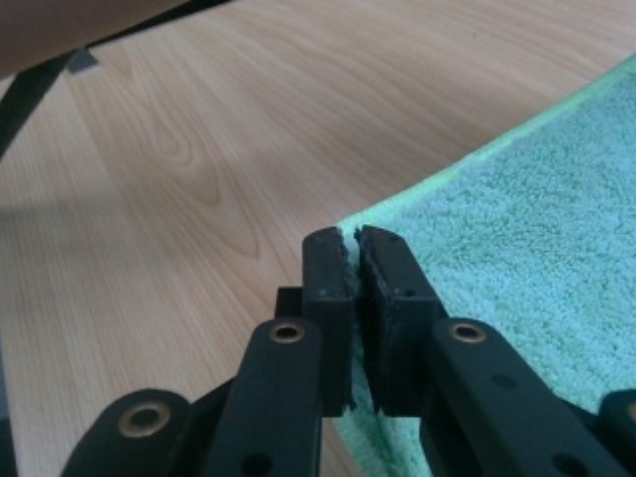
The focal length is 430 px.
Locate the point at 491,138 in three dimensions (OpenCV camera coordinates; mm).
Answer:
(87, -50, 216)

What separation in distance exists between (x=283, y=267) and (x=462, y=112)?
13.5 centimetres

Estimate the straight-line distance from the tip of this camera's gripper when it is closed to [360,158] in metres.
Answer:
0.113

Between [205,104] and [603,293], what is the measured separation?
0.740 ft

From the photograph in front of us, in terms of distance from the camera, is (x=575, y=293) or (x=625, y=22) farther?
(x=625, y=22)

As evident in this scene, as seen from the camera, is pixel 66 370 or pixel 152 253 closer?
pixel 66 370

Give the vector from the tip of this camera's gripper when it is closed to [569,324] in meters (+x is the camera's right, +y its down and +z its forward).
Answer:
(0.066, 0.019, 0.014)

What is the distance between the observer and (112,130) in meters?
0.253

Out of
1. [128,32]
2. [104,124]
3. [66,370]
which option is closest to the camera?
[66,370]

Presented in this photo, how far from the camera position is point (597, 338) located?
123 mm

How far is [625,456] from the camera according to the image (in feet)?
0.171

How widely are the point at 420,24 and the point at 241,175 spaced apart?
18.8cm

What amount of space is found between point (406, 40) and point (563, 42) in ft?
0.320

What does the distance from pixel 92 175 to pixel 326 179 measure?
4.92 inches

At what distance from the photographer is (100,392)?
14.6 centimetres

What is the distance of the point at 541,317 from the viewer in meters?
0.129

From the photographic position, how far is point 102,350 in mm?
156

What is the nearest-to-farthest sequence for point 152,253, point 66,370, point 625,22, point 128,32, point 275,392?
point 275,392
point 66,370
point 152,253
point 625,22
point 128,32

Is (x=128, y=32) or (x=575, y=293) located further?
(x=128, y=32)

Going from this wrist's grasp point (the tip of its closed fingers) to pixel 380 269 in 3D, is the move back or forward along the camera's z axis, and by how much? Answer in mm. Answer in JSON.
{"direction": "back", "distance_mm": 28}

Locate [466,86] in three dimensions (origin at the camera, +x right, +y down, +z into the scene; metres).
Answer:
(0.085, -0.088, 0.249)

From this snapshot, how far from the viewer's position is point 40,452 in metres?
0.134

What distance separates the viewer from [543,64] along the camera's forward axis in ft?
0.842

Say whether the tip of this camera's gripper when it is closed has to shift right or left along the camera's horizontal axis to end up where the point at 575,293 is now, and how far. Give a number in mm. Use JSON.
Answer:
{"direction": "right", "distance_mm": 71}

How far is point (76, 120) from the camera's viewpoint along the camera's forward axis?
10.42 inches

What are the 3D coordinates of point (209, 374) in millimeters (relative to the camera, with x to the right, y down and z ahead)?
(-37, 46, 147)

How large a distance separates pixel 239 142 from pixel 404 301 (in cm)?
18.1
